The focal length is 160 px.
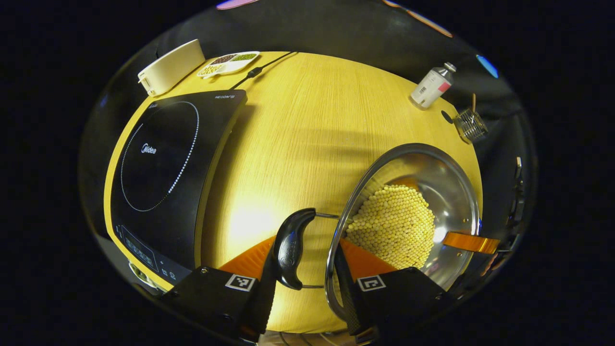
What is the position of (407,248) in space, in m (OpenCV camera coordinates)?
(0.141, 0.117, 0.160)

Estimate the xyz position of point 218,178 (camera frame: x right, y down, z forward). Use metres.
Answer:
(-0.125, 0.004, 0.187)

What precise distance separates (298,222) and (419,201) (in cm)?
19.2

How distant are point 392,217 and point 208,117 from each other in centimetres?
29.1

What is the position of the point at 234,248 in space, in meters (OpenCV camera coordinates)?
(-0.096, 0.107, 0.162)

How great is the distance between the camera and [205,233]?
0.162 m

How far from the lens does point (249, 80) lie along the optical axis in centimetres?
24.9

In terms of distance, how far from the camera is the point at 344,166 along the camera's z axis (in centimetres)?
20.8

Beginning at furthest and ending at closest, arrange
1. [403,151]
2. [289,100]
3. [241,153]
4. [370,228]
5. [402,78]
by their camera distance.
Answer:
[402,78] → [289,100] → [241,153] → [370,228] → [403,151]

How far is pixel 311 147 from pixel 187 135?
178mm

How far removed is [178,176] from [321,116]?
0.229m

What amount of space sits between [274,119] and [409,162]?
204 mm

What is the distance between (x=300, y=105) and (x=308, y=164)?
4.85 inches

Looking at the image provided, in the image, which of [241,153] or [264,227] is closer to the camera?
[264,227]

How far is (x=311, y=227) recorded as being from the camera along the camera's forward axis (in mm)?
180

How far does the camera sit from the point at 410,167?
0.169 m

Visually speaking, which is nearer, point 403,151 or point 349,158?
point 403,151

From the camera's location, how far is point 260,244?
12.1cm

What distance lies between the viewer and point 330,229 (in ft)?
0.595

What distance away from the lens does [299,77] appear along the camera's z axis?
0.261 m

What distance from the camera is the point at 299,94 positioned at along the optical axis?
24.4cm

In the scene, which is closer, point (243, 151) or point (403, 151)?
point (403, 151)

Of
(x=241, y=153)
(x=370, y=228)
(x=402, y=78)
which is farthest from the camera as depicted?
(x=402, y=78)
